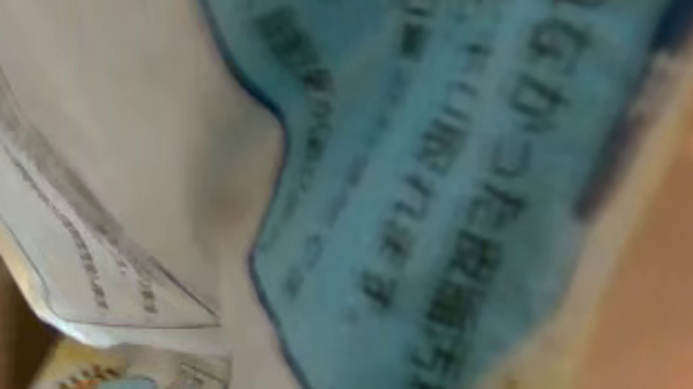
range to the spot at pixel 36,332 (inches): 5
Euclidean distance the spot at pixel 683,314 to the spot at pixel 274,354 (inches): 17
lens-to-spot at pixel 654,247 distance (inches): 15
the spot at pixel 27,361-the spot at pixel 614,310 closer to camera: spot at pixel 27,361
the spot at pixel 636,305 observed depth (inches): 15
estimated 3D distance, the spot at pixel 36,332 to the spot at pixel 654,247 (inches): 13
